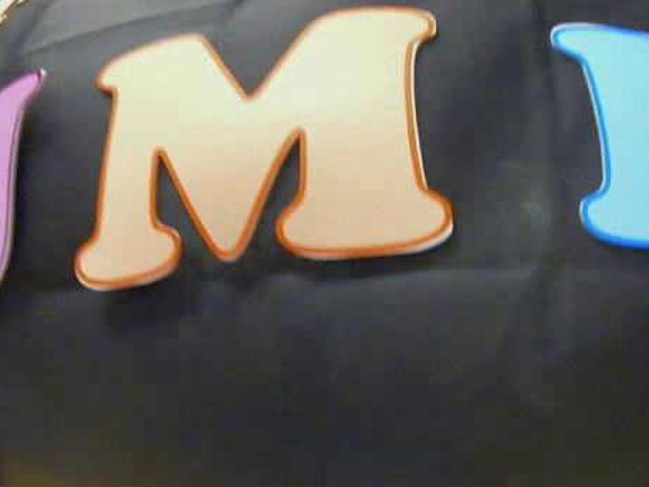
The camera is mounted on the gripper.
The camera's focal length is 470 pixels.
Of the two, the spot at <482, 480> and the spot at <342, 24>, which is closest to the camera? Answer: The spot at <482, 480> is closest.
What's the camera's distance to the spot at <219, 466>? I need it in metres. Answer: Roughly 0.386 m from the viewpoint.
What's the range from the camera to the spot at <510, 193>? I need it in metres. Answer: Close to 0.369 m.
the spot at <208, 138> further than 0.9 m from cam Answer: Nope.
